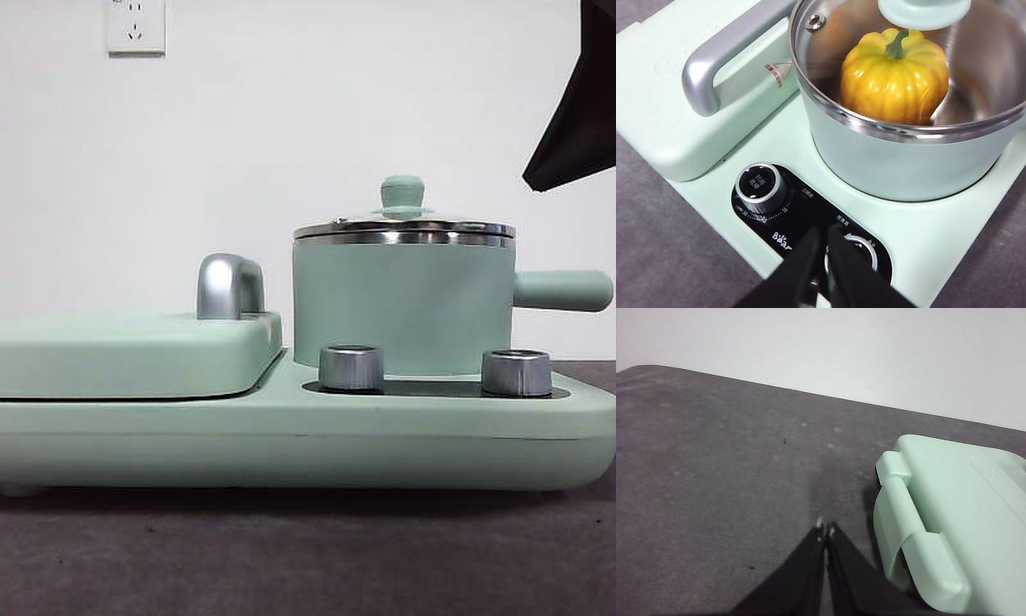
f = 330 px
**Looking at this photo, what's the depth of the yellow-orange pumpkin seen at (x=895, y=76)?**
Along the camera's viewing axis, the yellow-orange pumpkin seen at (x=895, y=76) is 22.5 centimeters out.

**If I'm looking through this camera, how far away is the steamer seen at (x=904, y=162)?**
The steamer seen at (x=904, y=162) sits 18.9 centimeters from the camera.

**The lid seen at (x=831, y=22) or the point at (x=871, y=250): which one is farther away from the camera?**
In terms of distance to the camera, between the lid seen at (x=831, y=22) and the point at (x=871, y=250) the larger belongs to the lid seen at (x=831, y=22).

**Depth to the point at (x=771, y=133), please.**
The z-distance from the camera to the point at (x=771, y=133) is 28.3 centimeters.

**nearer the camera? the point at (x=912, y=300) or the point at (x=714, y=50)**
Of the point at (x=912, y=300) and the point at (x=714, y=50), the lower depth value goes to the point at (x=912, y=300).

**What's the distance to the point at (x=705, y=173) from the camera position?**
From the lens, the point at (x=705, y=173) is about 26.7 centimeters away.

